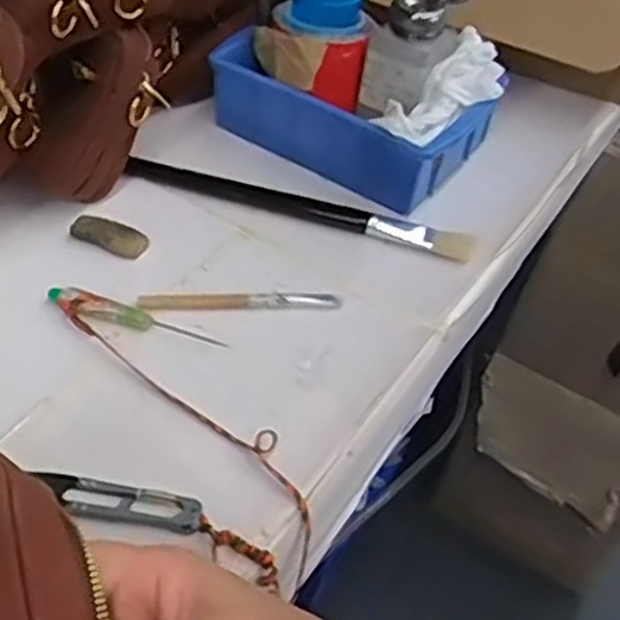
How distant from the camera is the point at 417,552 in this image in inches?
53.18

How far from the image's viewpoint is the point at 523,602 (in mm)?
1357

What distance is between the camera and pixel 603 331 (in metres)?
0.953

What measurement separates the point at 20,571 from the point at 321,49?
461mm

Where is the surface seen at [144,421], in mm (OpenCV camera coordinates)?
(-95, 64, 476)

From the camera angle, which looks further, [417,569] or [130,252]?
[417,569]

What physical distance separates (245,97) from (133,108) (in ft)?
0.363

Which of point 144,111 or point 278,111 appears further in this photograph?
point 278,111

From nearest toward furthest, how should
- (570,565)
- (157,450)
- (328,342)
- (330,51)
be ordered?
1. (157,450)
2. (328,342)
3. (330,51)
4. (570,565)

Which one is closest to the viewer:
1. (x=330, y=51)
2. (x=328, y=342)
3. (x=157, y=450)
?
(x=157, y=450)

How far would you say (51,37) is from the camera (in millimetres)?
497

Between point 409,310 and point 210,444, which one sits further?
point 409,310

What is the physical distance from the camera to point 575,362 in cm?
99.9

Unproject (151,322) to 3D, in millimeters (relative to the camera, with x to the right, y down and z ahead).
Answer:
(-99, 8, 517)

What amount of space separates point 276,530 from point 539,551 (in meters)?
0.972

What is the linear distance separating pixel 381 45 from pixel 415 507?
0.855 meters

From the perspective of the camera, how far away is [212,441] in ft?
1.538

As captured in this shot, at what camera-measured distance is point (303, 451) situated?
1.539 ft

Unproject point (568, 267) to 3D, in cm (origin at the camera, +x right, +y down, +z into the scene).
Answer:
(27.4, -4.5, 90.7)

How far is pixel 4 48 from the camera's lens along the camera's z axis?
0.448m

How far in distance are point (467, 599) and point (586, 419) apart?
0.472 m

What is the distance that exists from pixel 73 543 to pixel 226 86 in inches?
17.13

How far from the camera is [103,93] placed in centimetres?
55.9
